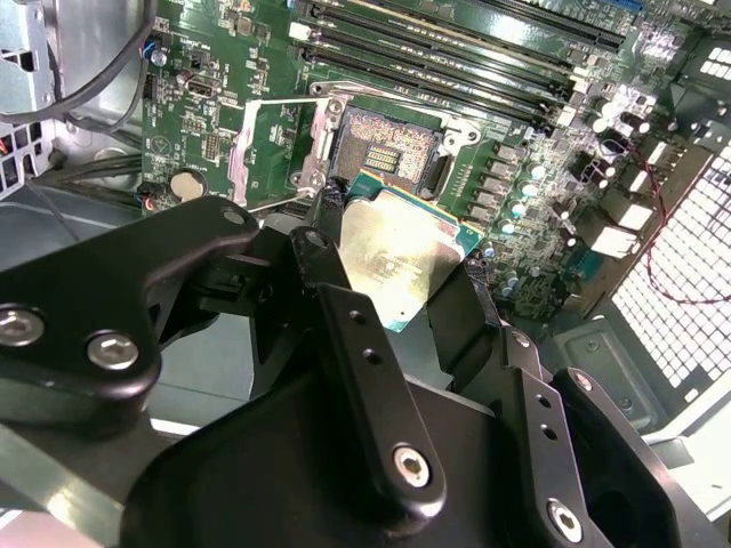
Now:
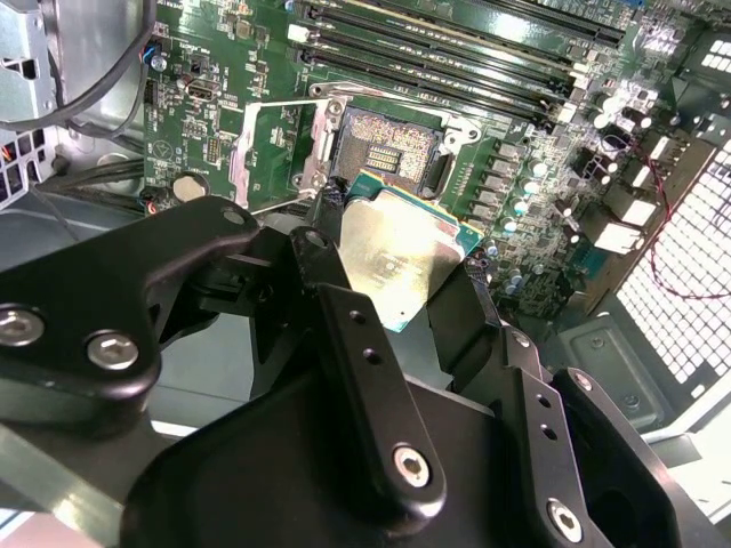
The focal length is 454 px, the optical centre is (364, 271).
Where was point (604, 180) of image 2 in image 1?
[602, 184]
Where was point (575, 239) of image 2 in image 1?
[571, 242]
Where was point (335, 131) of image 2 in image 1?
[334, 130]
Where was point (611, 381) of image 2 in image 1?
[607, 384]
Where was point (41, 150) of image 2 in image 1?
[38, 143]
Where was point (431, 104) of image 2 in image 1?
[431, 105]
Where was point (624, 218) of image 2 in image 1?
[620, 222]
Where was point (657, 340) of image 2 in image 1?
[651, 344]
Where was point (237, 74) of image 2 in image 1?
[237, 71]
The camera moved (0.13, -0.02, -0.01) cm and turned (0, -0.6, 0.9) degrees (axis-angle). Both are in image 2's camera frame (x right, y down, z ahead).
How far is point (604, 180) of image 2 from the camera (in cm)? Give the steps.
In image 1: (602, 184)
Lens distortion: small
With the camera's turn undone = (602, 184) rotated by (0, 0.6, -0.9) degrees = (607, 180)
Disparity in x = 607 - 604 = 3 px, too small to triangulate
Estimated depth ≈ 27.0 cm
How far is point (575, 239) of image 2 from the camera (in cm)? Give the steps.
In image 1: (571, 242)
Lens distortion: small
With the camera's turn undone = (571, 242) rotated by (0, 0.6, -0.9) degrees = (576, 239)
Disparity in x = 576 - 575 = 1 px, too small to triangulate
Estimated depth ≈ 29.9 cm
